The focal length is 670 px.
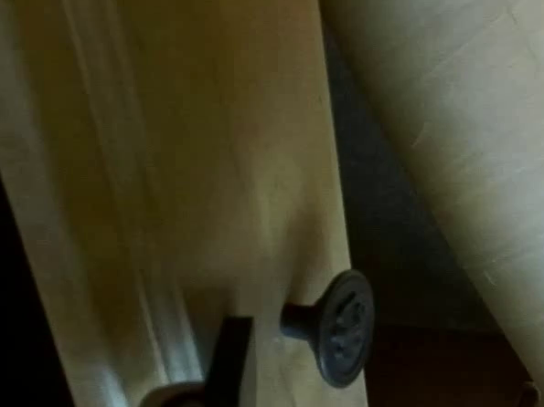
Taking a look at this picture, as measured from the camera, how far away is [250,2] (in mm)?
171

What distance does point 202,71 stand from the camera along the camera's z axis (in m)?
0.155

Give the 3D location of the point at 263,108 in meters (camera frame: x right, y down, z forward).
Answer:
(-0.002, -0.025, 0.177)

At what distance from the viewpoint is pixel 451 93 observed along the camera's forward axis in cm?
39.3

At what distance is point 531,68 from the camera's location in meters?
0.367

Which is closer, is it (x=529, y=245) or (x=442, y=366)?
(x=529, y=245)

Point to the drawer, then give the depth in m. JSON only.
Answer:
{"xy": [207, 147], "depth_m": 0.157}

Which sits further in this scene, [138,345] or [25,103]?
[138,345]

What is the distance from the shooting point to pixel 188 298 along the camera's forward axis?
0.151 m

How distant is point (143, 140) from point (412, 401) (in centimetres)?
71.7

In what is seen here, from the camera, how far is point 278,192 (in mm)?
183

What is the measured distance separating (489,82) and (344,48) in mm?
97

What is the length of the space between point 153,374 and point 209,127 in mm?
57

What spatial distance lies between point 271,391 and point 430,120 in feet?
0.872

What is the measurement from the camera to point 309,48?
0.647 ft

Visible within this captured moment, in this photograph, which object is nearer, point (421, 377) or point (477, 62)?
point (477, 62)

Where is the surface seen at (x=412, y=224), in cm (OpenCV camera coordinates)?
(18.8, 2.9, 88.4)

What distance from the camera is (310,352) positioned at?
19.8cm
